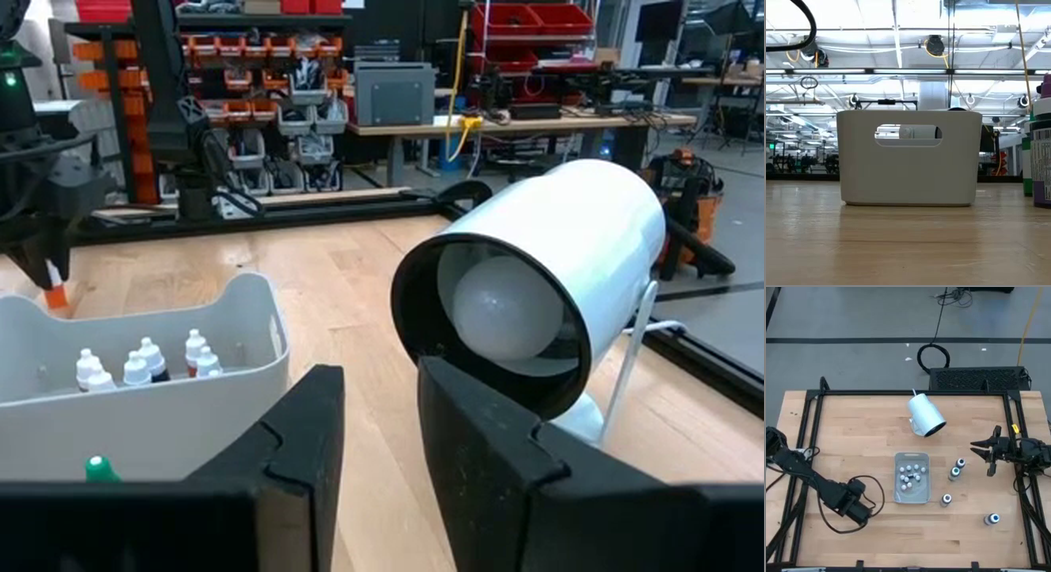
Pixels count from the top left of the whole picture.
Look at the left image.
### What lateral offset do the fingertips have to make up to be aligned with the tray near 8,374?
Left by 237 mm.

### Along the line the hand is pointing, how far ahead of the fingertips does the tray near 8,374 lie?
218 mm.

